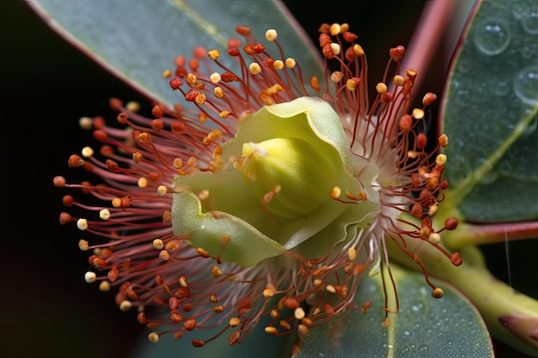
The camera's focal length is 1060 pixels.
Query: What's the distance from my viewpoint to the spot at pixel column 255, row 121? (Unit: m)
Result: About 0.09 m.
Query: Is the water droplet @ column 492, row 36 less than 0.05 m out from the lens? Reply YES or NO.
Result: NO.
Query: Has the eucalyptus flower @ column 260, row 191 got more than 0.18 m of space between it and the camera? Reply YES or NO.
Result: NO.
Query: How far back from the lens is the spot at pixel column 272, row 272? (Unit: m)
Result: About 0.10 m.
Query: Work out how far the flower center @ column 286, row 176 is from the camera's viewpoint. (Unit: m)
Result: About 0.09 m.
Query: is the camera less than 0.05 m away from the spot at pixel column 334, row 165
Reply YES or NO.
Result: NO.
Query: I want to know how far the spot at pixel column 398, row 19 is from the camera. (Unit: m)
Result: About 0.13 m.
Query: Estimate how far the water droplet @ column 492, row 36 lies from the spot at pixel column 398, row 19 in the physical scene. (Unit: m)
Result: About 0.03 m.
